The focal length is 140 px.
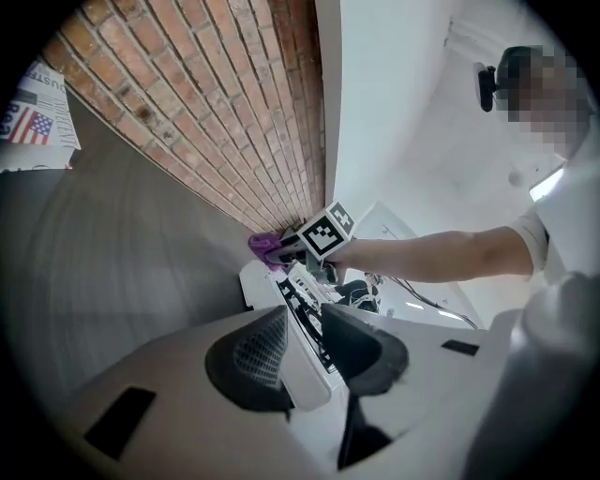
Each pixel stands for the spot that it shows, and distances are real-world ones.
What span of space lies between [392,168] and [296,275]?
6.760 ft

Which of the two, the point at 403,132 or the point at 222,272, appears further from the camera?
the point at 403,132

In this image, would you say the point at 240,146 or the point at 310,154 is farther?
the point at 310,154

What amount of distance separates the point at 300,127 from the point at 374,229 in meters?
3.741

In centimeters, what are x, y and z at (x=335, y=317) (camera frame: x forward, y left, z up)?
(8.4, -2.1, -5.3)

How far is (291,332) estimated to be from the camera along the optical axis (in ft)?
0.664

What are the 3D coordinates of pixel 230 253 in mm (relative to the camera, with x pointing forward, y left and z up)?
(414, 224, -55)

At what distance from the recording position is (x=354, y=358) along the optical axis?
0.063 m

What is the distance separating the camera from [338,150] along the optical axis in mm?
697

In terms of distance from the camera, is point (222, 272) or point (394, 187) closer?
point (222, 272)

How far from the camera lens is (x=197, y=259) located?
10.01 inches

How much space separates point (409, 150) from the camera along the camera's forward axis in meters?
1.684

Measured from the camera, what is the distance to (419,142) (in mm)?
1459

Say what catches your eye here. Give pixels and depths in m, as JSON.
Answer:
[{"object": "stove", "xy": [280, 280], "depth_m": 0.323}]

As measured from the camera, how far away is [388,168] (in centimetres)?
173.5

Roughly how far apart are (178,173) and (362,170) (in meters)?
1.280

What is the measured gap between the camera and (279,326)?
0.088 meters

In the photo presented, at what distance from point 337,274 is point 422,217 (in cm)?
201.9
